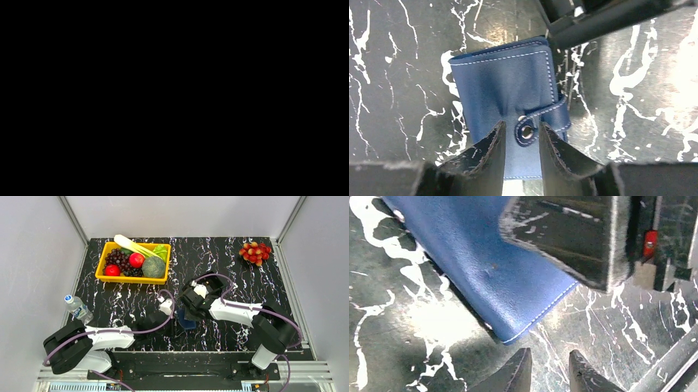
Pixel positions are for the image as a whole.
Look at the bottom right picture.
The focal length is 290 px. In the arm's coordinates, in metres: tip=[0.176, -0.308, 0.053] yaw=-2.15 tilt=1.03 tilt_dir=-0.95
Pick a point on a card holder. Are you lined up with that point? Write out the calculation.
Card holder: at (474, 228)
Where the gripper would land if it went straight down: (514, 352)
Offset right in the image ~ -0.034 m
Offset up in the image ~ 0.067 m
Image right, in the arm's axes = (cos(yaw), sin(yaw)) = (cos(-2.15), sin(-2.15)) = (-0.547, -0.837)
Image up, in the arm's axes = (-sin(yaw), cos(yaw)) = (0.837, -0.547)
Move = offset right * image right + offset up * image up = -0.034 * (-0.547, -0.837) + 0.067 * (0.837, -0.547) = (0.075, -0.008) m
New position = tip + move = (0.176, -0.308) + (0.075, -0.008) = (0.251, -0.316) m
Length of the move = sqrt(0.075**2 + (-0.008)**2) = 0.075 m
Lined up (within 0.02 m)? 0.075 >= 0.02, so no
